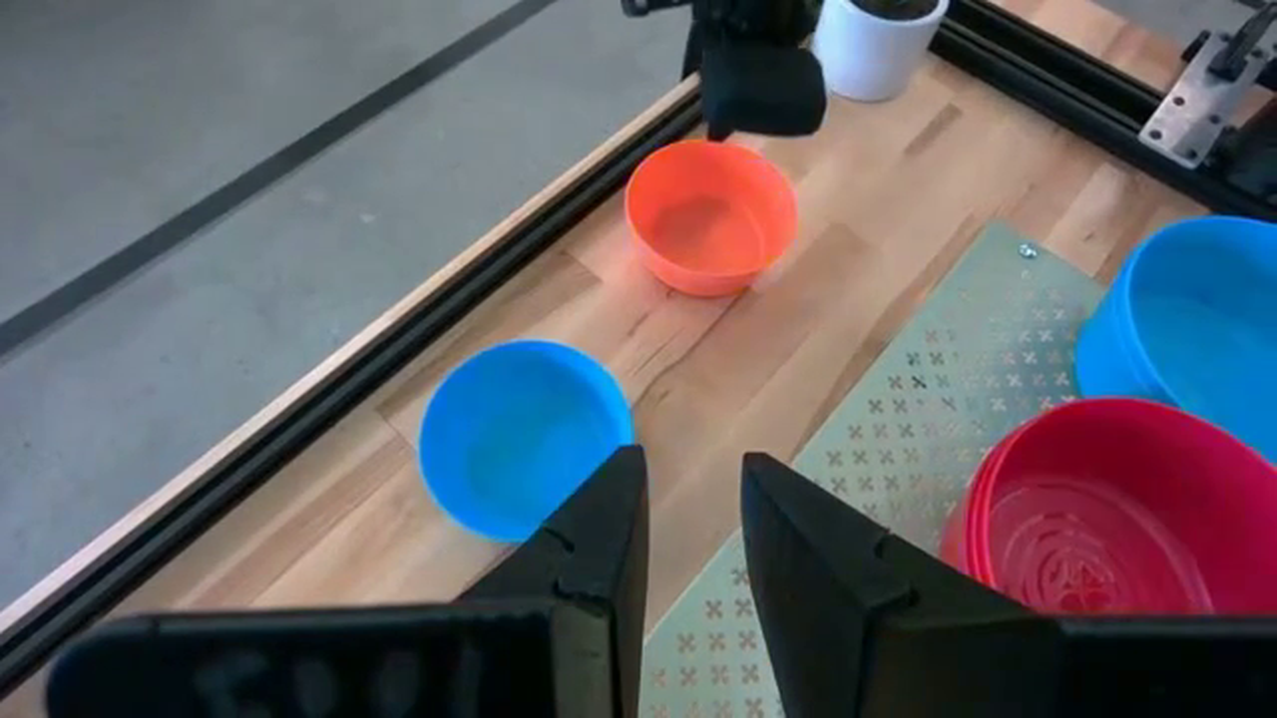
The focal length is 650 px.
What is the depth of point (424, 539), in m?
0.38
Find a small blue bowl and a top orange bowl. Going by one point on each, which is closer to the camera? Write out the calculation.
Small blue bowl: at (525, 425), depth ≈ 41.1 cm
Top orange bowl: at (711, 208), depth ≈ 49.4 cm
Depths: 41.1 < 49.4
Closer: small blue bowl
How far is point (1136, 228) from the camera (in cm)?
51.1
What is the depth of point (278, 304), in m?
1.42
